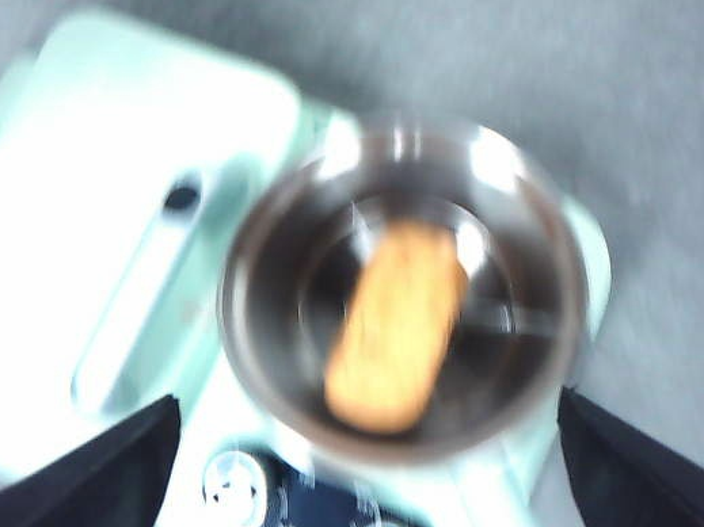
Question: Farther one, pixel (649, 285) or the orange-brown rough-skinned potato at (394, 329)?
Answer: Pixel (649, 285).

